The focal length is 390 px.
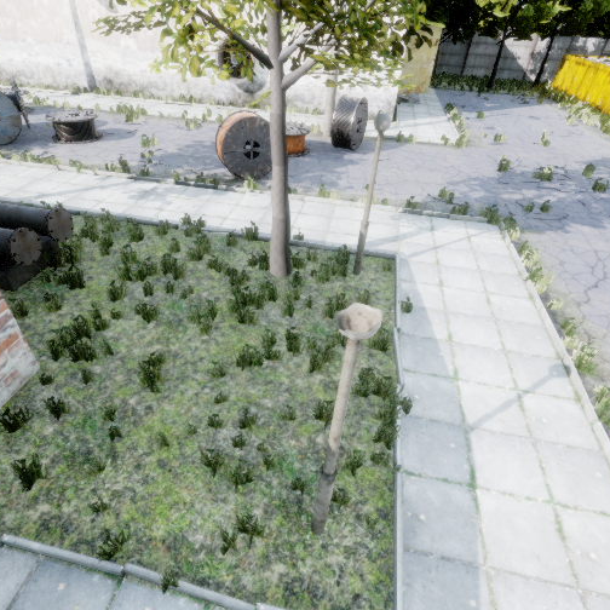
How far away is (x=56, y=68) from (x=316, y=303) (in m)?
26.6

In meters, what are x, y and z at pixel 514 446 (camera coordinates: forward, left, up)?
(5.83, -3.13, -2.12)

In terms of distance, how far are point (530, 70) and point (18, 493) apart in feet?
162

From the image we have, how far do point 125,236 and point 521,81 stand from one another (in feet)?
137

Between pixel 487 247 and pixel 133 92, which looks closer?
pixel 487 247

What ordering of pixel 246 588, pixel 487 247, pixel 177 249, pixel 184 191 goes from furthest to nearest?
1. pixel 184 191
2. pixel 487 247
3. pixel 177 249
4. pixel 246 588

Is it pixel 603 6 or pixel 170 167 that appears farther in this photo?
pixel 603 6

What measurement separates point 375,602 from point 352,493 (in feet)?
3.96

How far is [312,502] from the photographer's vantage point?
193 inches

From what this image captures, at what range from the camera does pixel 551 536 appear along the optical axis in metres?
4.80

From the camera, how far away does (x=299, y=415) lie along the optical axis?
5.98 metres

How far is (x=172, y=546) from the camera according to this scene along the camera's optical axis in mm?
4370

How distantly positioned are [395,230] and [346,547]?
8.82 metres

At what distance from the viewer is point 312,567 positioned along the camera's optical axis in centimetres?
432

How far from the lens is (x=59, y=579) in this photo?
402cm

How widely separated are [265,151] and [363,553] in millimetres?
12457

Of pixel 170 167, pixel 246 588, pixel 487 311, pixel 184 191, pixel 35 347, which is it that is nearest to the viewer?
pixel 246 588

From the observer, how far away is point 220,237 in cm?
1045

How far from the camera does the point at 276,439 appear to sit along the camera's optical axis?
5609 mm

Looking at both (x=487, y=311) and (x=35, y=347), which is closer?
(x=35, y=347)

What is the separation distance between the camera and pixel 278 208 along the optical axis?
821 centimetres

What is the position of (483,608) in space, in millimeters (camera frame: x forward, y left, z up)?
(4139, -1924, -3288)

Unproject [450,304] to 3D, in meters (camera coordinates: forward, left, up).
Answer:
(8.65, -3.19, 0.00)
